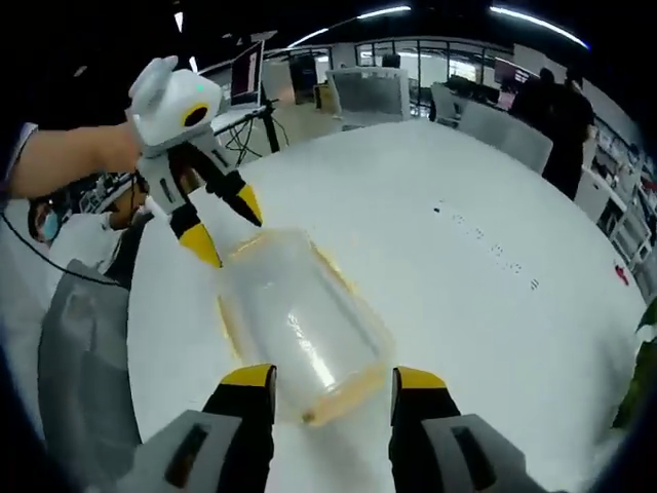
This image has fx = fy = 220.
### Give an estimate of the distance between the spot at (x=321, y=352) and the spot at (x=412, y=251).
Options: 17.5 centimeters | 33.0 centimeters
17.5 centimeters

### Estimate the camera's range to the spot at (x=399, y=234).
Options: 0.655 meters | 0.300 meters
0.300 meters

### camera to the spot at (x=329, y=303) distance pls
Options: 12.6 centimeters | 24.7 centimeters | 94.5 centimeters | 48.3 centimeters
24.7 centimeters

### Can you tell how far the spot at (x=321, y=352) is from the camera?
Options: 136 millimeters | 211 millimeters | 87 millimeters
211 millimeters

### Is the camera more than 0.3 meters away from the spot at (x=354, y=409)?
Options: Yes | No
No

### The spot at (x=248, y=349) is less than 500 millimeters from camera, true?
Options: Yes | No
Yes

